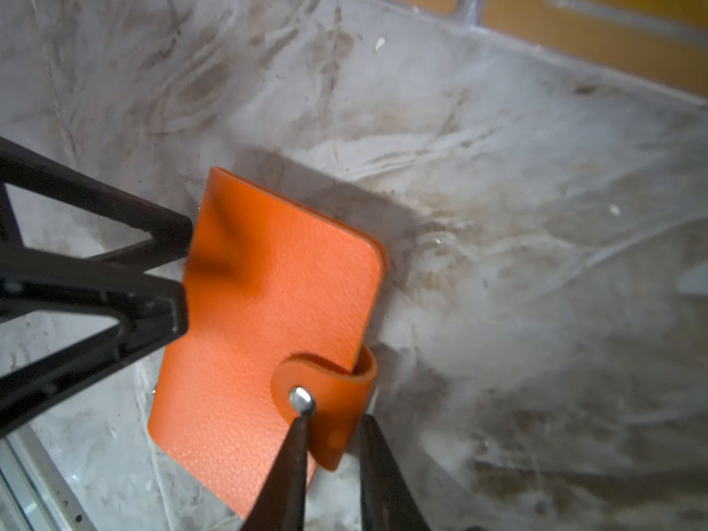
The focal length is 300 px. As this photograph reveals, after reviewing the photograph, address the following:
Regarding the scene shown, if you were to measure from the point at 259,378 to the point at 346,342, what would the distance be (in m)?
0.04

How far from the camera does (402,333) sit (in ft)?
0.31

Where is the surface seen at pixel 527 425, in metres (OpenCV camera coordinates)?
(0.046, 0.040, 0.083)

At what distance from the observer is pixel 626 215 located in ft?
0.24

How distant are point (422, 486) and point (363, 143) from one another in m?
0.10

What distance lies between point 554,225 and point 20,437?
1.088ft

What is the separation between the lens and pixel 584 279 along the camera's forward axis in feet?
0.25

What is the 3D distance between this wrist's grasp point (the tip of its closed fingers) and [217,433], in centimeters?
4.4

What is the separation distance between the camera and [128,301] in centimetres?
7.0

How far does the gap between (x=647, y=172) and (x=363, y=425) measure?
0.09 metres

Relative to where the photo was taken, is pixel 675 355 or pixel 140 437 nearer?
pixel 675 355

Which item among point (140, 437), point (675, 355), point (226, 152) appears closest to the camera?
point (675, 355)

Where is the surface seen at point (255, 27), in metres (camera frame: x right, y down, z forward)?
(-0.037, -0.082, 0.107)

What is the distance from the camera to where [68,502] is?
177mm

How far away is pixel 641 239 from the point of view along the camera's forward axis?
0.07 m

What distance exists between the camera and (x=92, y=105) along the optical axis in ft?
0.47

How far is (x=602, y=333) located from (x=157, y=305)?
0.11 m

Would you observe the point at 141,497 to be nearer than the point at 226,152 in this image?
No

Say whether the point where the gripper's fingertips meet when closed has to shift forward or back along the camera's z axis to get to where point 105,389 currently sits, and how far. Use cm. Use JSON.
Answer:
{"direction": "forward", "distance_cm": 5.8}

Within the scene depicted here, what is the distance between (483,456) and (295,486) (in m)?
0.05

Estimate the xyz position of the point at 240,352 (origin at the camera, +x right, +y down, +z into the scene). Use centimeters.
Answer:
(-3.8, 2.7, 9.8)

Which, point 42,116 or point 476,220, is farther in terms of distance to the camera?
point 42,116

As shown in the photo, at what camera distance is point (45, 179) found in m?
0.09

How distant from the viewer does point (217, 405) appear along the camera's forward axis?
104mm

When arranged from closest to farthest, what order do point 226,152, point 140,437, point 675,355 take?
point 675,355 → point 226,152 → point 140,437

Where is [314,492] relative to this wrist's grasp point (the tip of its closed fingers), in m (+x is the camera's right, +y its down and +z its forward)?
(-0.008, 0.027, 0.013)

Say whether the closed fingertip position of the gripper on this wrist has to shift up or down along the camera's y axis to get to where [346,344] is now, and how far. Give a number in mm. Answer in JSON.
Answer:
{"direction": "up", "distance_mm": 29}
